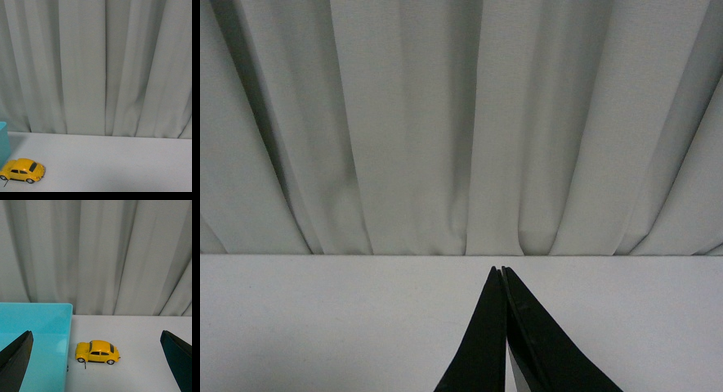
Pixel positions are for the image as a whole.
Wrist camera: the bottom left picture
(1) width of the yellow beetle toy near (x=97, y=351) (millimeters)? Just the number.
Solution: 51
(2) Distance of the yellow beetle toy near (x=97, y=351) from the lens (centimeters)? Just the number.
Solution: 36.4
